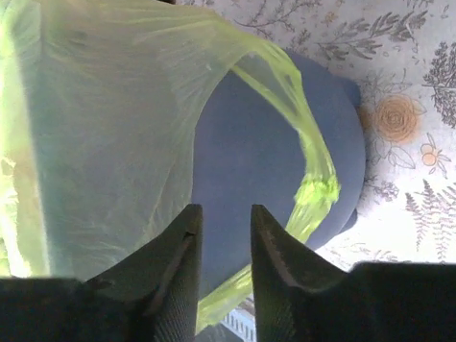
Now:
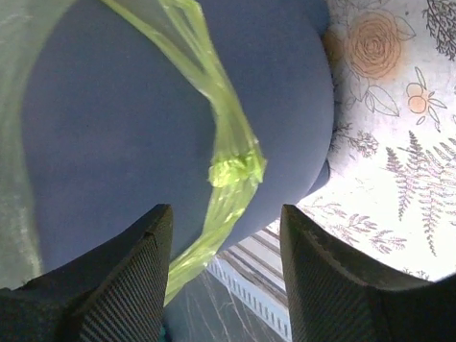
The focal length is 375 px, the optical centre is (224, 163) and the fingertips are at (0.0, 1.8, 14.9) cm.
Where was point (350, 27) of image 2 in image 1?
[377, 105]
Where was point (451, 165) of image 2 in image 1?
out of view
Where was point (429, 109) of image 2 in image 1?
[438, 162]
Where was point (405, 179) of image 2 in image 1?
[421, 216]
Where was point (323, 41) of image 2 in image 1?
[358, 114]
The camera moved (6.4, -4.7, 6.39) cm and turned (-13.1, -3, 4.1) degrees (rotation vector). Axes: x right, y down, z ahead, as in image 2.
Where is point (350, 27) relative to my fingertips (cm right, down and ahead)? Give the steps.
In image 1: (377, 105)
Lens distortion: small
Without the rotation = (377, 105) rotated by (13.1, 3, -4.1) degrees = (404, -3)
Shift in x = 404 - 350 = 54 px
Pixels from centre = 404 - 224 = 180 px
Depth = (focal length × move right - pixels from centre × move ahead) / shift = (375 × 6.4 - 180 × 6.39) / 54 = (2400 - 1150.2) / 54 = 1249.8 / 54 = 23.1 cm
Right of the camera ≈ 7.9 cm
Down from the camera ≈ -8.5 cm
From the fingertips = (right, down, depth) - fingertips = (7.9, -8.5, 23.1) - (0.0, 1.8, 14.9) = (7.9, -10.3, 8.2) cm
Between the fingers? no
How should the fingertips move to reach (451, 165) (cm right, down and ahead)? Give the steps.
In image 1: out of view, so can't triangulate
Estimated depth ≈ 20.1 cm
Right of the camera ≈ 12.4 cm
Down from the camera ≈ 0.1 cm
From the fingertips = (right, down, depth) - fingertips = (12.4, 0.1, 20.1) - (0.0, 1.8, 14.9) = (12.4, -1.7, 5.2) cm
Between the fingers? no
